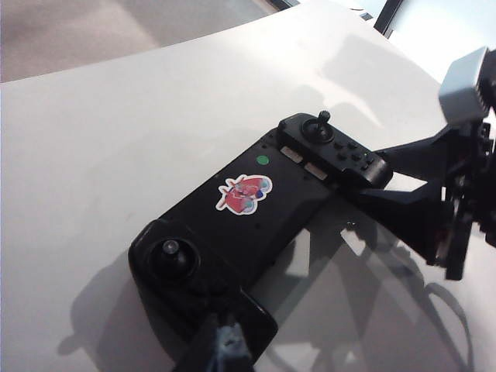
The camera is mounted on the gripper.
| the green light at (263, 162) left or right of hand | right |
| measured fingertip distance to the pink sticker at (244, 194) | 0.18 m |
| the green light at (263, 162) approach depth from the jaw tips | 0.20 m |
